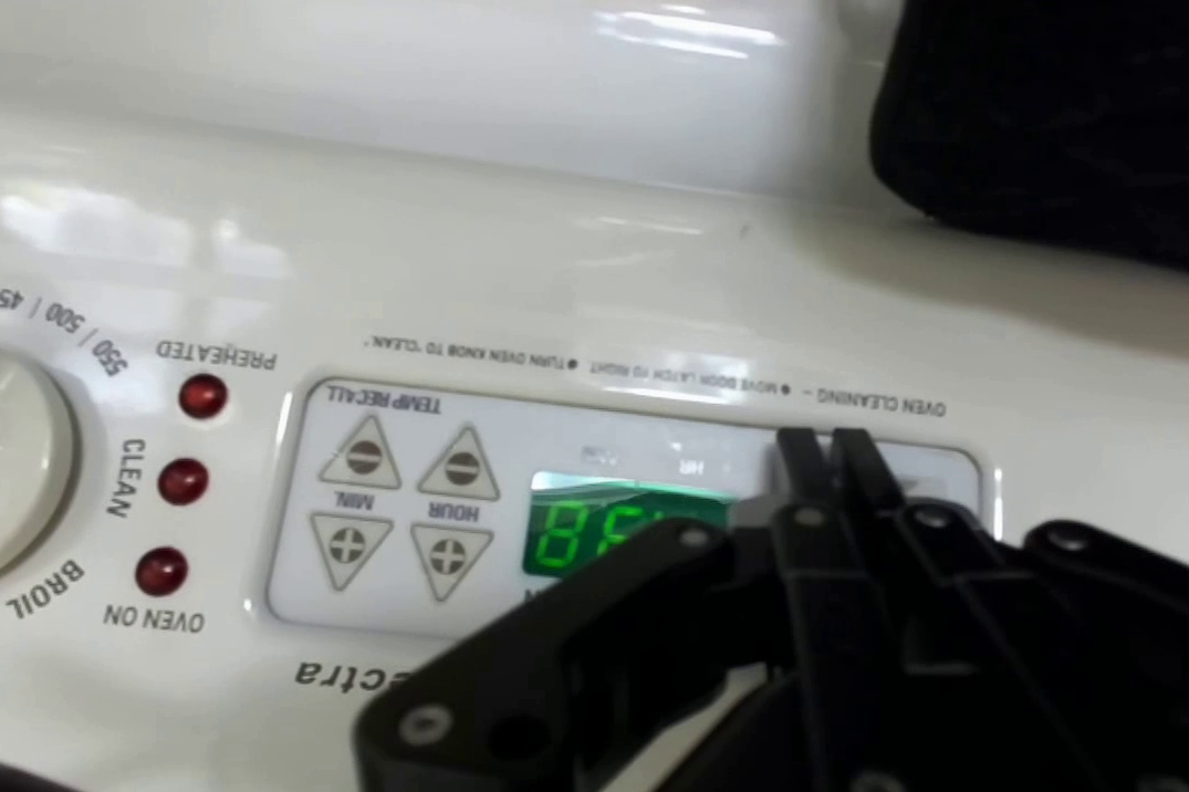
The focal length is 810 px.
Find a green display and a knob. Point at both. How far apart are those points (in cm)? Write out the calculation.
Green display: pixel (593, 512), depth ≈ 16.9 cm
Knob: pixel (18, 427), depth ≈ 15.3 cm
Difference in the image plane ≈ 10.8 cm
Depth difference = 16.9 - 15.3 = 1.6 cm
Distance = √(difference in the image plane² + depth difference²) = √(10.8² + 1.6²) = 10.9 cm
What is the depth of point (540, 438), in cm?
17.1
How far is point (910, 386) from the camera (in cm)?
17.8
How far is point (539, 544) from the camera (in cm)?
16.7
